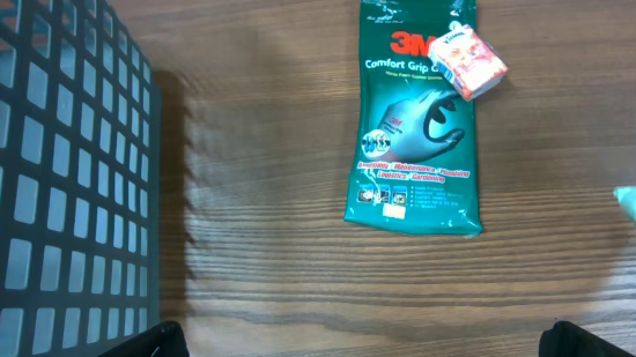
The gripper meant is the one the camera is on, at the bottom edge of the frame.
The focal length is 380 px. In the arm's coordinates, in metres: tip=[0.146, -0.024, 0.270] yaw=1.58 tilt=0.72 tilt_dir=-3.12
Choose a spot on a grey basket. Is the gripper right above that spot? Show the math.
Grey basket: pixel (80, 96)
Where the gripper would land: (372, 318)
Offset right in the image ≈ -0.208 m
Offset up in the image ≈ 0.152 m
Image right, in the arm's axes = (cos(yaw), sin(yaw)) = (cos(1.58), sin(1.58)) = (-0.009, 1.000)
Image up, in the arm's axes = (-sin(yaw), cos(yaw)) = (-1.000, -0.009)
Move = offset right × image right + offset up × image up = -0.208 × (-0.009, 1.000) + 0.152 × (-1.000, -0.009) = (-0.150, -0.209) m
Target = tip + move = (0.146, -0.024) + (-0.150, -0.209) = (-0.004, -0.233) m
Distance to move = √((-0.150)² + (-0.209)²) = 0.257 m
Lined up (within 0.02 m)? 0.257 ≥ 0.02, so no
